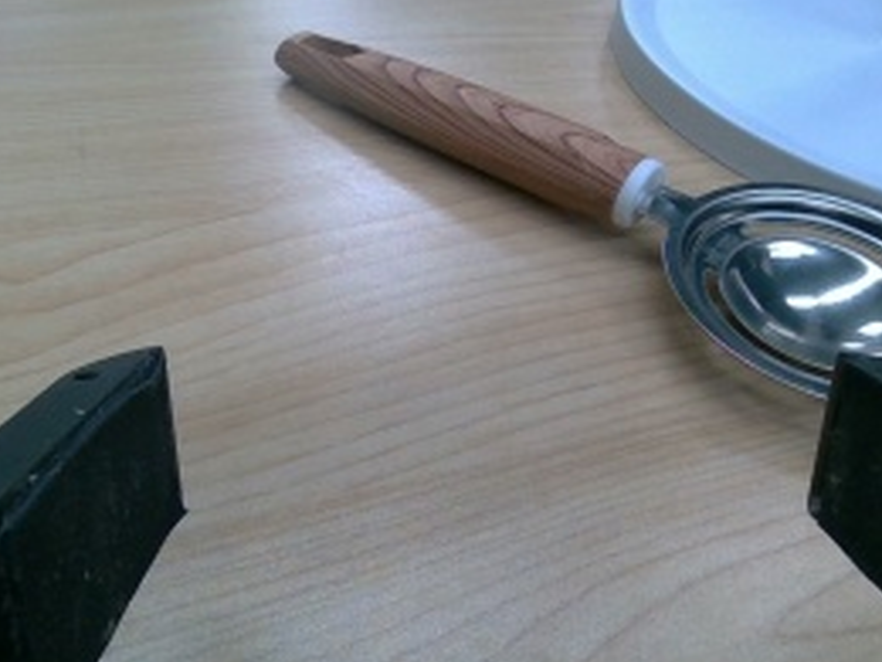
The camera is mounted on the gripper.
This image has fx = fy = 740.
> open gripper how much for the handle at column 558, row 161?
About 2.0 centimeters.
